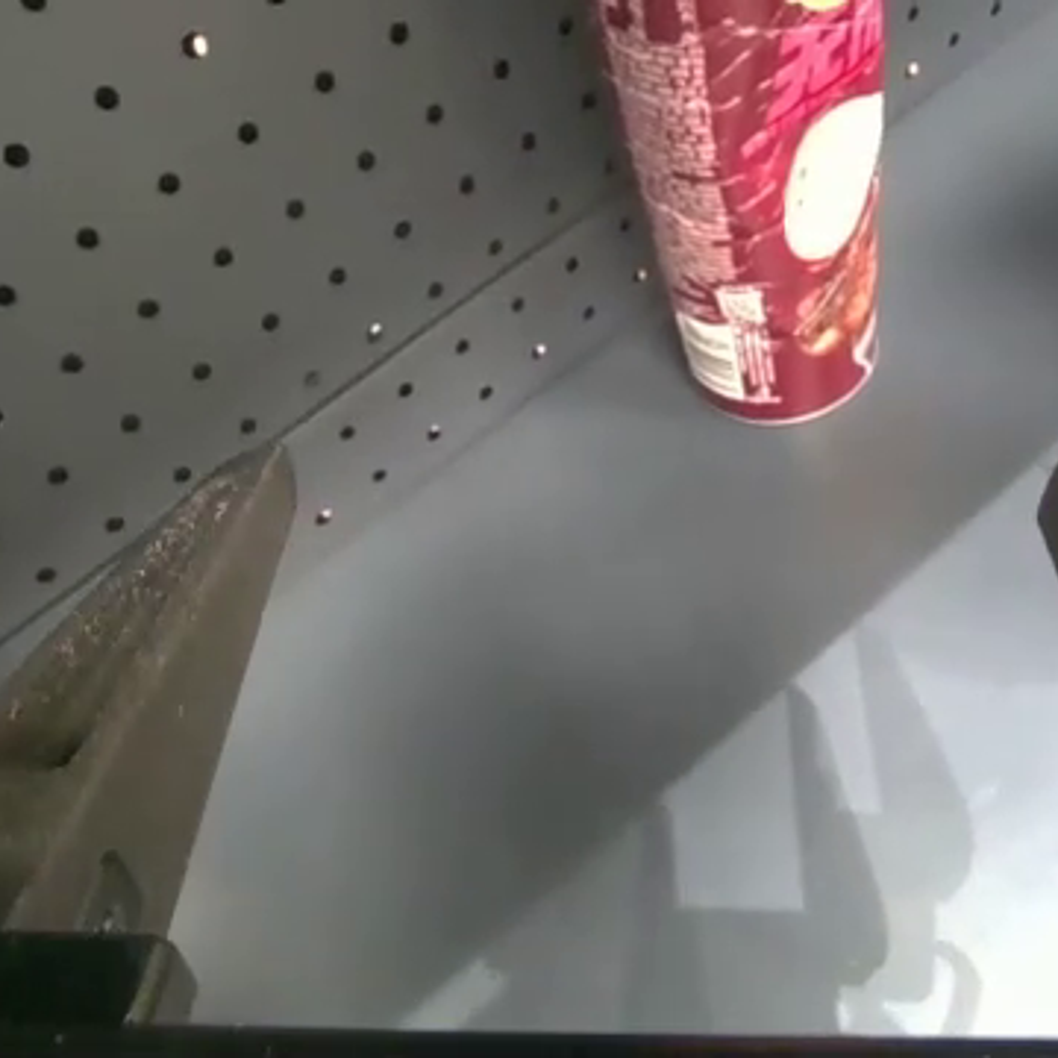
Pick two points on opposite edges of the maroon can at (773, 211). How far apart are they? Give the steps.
Actual size ≈ 6.6 cm
Opposite edges: (650, 211), (874, 211)
Size in the image = 874 − 650 = 224 px
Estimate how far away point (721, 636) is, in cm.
29.8
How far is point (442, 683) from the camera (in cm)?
31.0
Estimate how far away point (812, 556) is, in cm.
30.5
